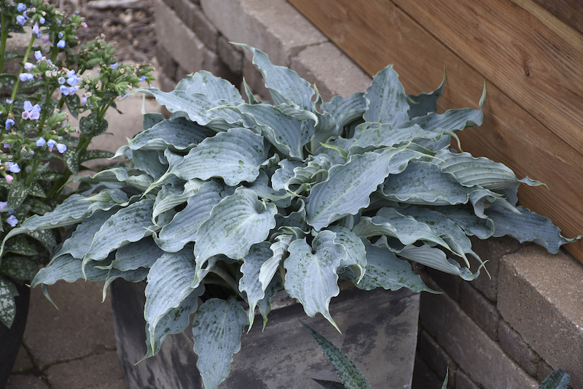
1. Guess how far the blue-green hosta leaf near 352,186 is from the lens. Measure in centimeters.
124.4 centimeters
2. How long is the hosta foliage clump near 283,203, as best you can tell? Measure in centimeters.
77.2 centimeters
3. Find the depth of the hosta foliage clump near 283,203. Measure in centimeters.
128.6 centimeters
